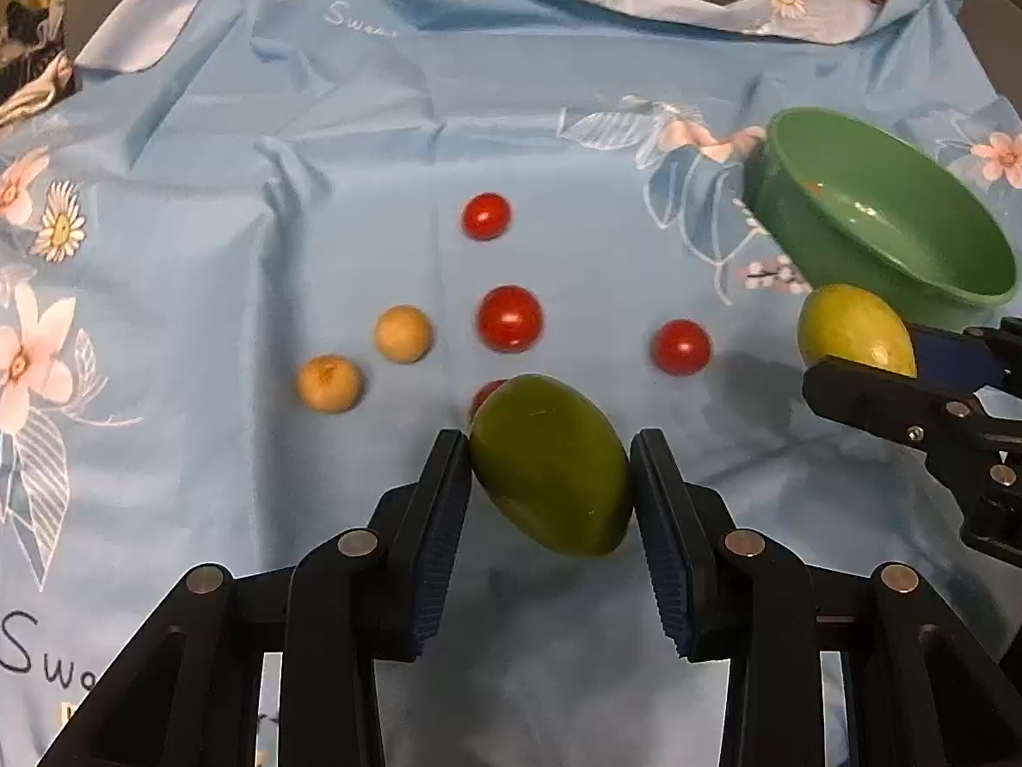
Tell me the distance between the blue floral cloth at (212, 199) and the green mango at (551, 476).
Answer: About 25.2 cm, straight-line.
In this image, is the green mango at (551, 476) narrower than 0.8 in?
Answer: no
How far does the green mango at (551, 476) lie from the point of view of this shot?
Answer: It's roughly 10.1 cm from the lens.
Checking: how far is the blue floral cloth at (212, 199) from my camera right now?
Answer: About 24.3 cm from the camera.
